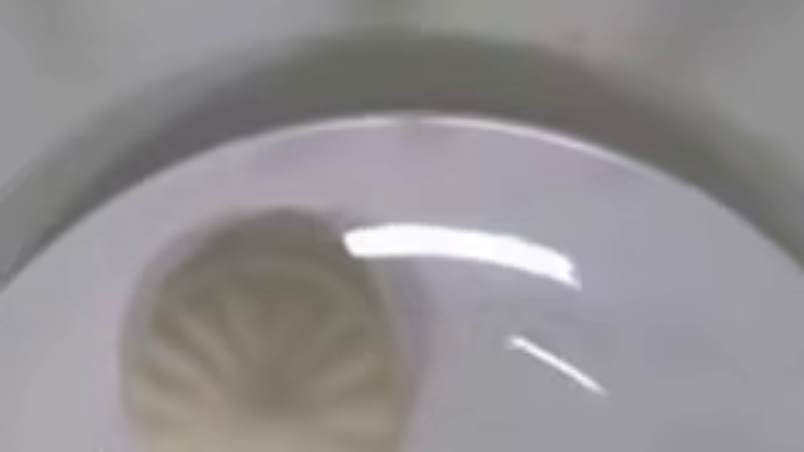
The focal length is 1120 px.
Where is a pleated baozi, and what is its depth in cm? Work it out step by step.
Position in the image: (254, 368)
Endpoints: (120, 397), (406, 362)
Span in the image = sqrt((406 - 120)**2 + (397 - 362)**2) = 288 px
Actual span ~ 7.6 cm
Distance = focal length * actual span / span in the image = 1120 * 7.6 / 288 = 29.6 cm
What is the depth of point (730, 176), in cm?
33.3
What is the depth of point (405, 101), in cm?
33.2
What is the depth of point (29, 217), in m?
0.33
